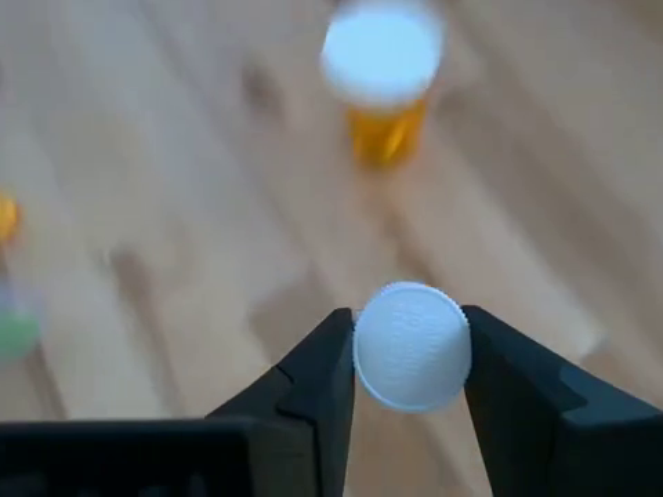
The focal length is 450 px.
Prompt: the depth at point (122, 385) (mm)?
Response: 211 mm.

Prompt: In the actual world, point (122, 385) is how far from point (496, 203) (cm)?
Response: 19.6 cm.

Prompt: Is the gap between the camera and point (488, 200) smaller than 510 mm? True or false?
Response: True.

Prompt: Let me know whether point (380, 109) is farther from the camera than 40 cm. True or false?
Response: False.

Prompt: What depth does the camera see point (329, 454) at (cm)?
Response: 7.1 cm.

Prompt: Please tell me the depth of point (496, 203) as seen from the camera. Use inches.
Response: 8.4 in.

